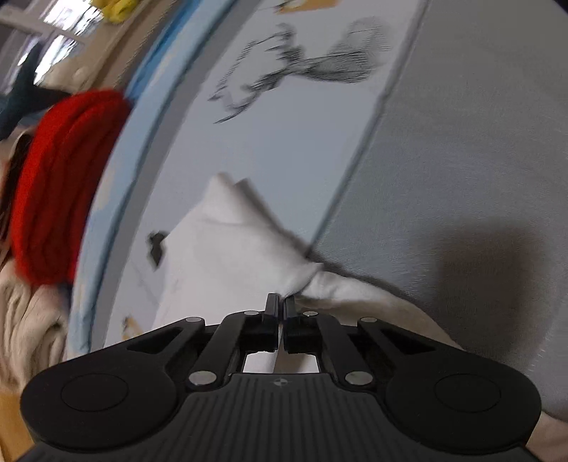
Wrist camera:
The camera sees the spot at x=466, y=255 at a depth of 15cm.
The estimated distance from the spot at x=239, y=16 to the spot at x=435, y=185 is 50cm.
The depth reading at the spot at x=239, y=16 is 39cm.
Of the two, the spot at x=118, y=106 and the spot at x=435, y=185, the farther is the spot at x=118, y=106.
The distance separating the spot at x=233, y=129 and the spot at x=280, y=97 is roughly 8cm.
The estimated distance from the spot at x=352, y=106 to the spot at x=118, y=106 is 64cm.
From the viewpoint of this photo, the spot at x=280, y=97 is 28cm away.
